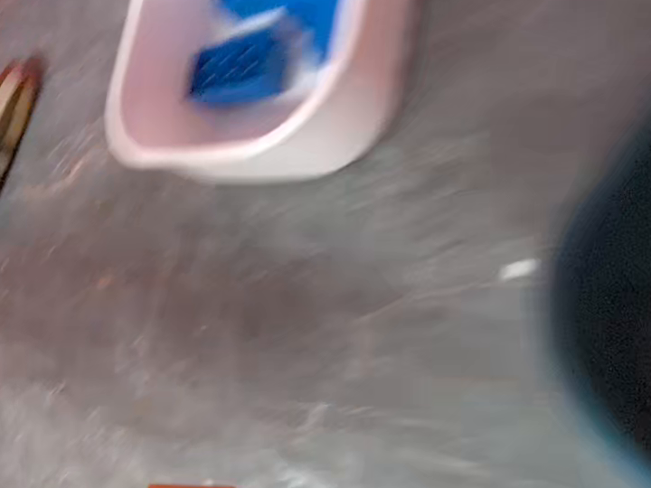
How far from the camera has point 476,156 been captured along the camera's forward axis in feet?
0.95

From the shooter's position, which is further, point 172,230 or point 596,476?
point 172,230

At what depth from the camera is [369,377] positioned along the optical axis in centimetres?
28.8

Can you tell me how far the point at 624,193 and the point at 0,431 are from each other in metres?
0.44

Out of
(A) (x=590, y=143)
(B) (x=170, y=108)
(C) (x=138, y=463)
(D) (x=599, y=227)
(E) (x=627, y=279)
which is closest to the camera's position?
(D) (x=599, y=227)

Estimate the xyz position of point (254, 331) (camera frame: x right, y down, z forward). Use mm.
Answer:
(-40, 44, 330)

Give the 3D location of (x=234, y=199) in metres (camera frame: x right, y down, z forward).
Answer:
(-0.056, -0.025, 0.363)

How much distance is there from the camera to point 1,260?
50.5 centimetres

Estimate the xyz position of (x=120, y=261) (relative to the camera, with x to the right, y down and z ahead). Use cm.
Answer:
(-14.3, 1.2, 40.8)

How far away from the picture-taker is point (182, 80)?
1.252 feet

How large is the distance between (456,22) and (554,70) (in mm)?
54

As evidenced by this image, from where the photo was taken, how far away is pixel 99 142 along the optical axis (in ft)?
1.52

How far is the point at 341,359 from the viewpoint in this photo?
298 millimetres

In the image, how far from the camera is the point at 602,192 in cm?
19.2

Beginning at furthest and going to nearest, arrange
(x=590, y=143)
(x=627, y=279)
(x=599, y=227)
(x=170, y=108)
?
(x=170, y=108), (x=590, y=143), (x=627, y=279), (x=599, y=227)

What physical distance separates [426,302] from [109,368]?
0.706ft

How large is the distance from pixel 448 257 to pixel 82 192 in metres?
0.30

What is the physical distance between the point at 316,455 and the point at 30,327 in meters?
0.28

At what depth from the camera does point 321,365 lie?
30.3 centimetres

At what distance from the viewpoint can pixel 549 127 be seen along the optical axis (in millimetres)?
278

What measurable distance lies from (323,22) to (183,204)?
141 mm

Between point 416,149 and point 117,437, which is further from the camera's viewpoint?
point 117,437
